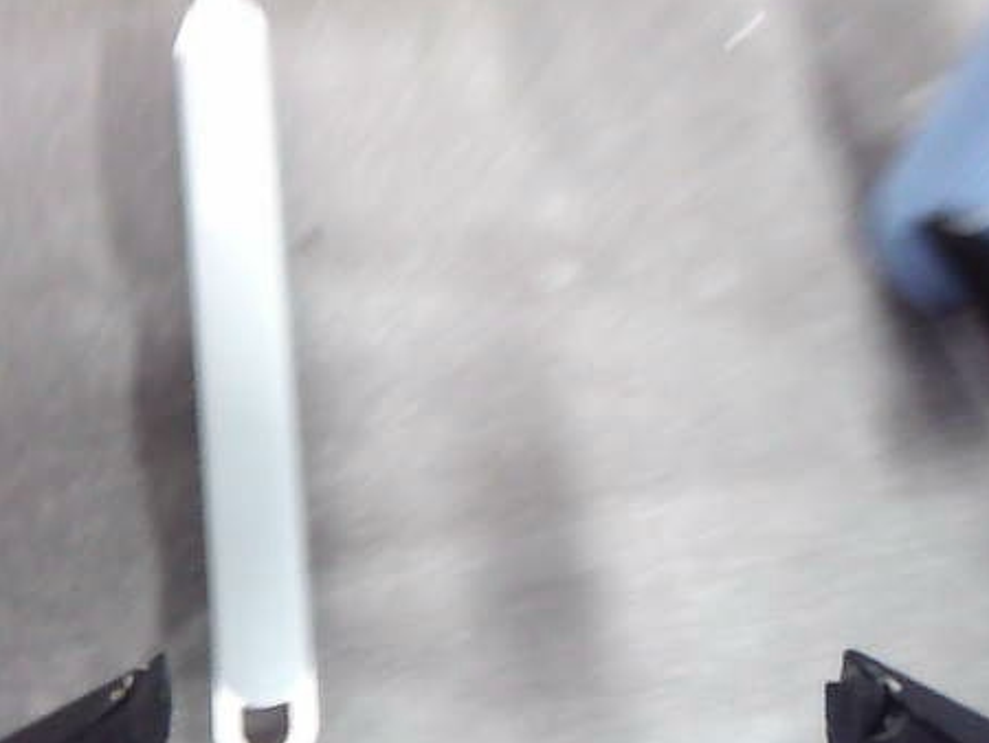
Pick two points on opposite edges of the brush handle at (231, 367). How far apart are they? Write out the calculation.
True span ≈ 2.1 cm
Edges: (196, 370), (294, 364)
Span in the image = √((294 − 196)² + (370 − 364)²) = 98 px
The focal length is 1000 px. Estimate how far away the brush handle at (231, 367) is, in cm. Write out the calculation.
Distance = focal length × true span ÷ span in the image = 1000 × 2.1 ÷ 98 = 21.4 cm
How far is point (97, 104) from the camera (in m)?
0.233
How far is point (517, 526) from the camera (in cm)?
24.1
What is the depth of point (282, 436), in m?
0.214
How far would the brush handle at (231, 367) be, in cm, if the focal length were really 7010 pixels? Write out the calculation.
Distance = focal length × true span ÷ span in the image = 7010 × 2.1 ÷ 98 = 150.2 cm
